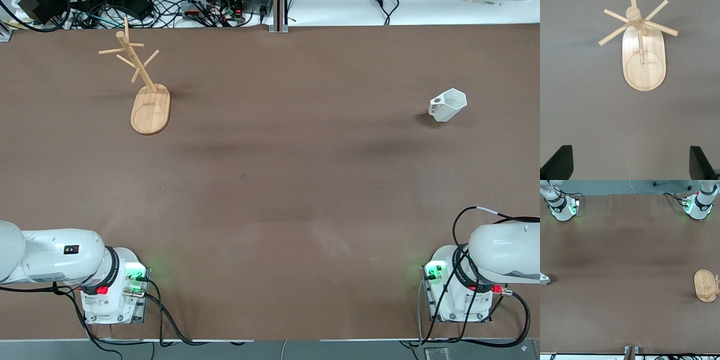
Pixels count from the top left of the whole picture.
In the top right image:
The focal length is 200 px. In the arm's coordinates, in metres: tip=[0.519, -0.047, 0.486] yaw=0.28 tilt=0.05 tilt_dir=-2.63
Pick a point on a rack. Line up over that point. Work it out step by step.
Rack: pixel (643, 55)
Where the gripper would land: (647, 87)
Offset right in the image ≈ -0.011 m
Offset up in the image ≈ 0.101 m
Image right, in the arm's axes = (cos(yaw), sin(yaw)) = (cos(0.28), sin(0.28)) = (0.961, 0.276)
Image up, in the arm's axes = (-sin(yaw), cos(yaw)) = (-0.276, 0.961)
Move = offset right × image right + offset up × image up = -0.011 × (0.961, 0.276) + 0.101 × (-0.276, 0.961) = (-0.038, 0.094) m
Goal = tip + move = (0.519, -0.047) + (-0.038, 0.094) = (0.481, 0.047) m
Distance to move = √((-0.038)² + 0.094²) = 0.101 m
Lined up already (within 0.02 m)? 0.101 ≥ 0.02, so no
